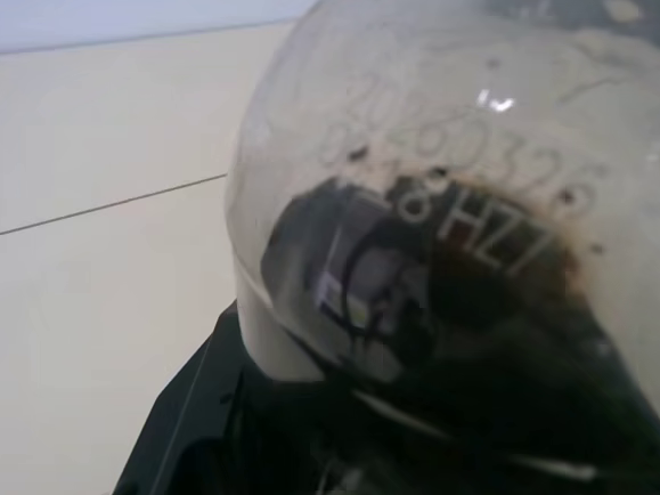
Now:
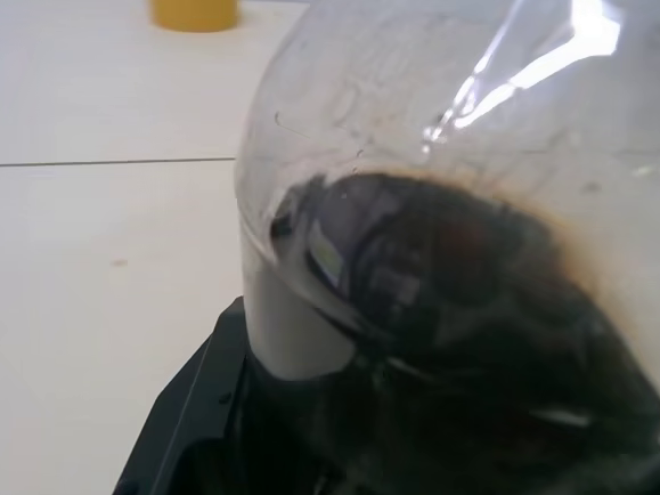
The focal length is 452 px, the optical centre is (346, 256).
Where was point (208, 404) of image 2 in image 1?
on the gripper
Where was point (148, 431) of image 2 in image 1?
on the gripper
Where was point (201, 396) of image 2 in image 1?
on the gripper
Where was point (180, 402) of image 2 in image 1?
on the gripper
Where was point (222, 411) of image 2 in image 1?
on the gripper
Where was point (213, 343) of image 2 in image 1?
on the gripper
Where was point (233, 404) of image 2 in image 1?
on the gripper
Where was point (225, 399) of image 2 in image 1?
on the gripper
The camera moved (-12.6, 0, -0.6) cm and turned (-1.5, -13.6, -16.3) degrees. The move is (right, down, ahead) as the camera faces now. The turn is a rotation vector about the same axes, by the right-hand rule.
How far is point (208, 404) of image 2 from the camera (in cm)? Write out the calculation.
Match in image 1: it moves with the camera, so can't triangulate
Depth ≈ 6.5 cm
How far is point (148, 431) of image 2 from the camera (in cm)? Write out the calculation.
Match in image 1: it moves with the camera, so can't triangulate
Depth ≈ 6.3 cm
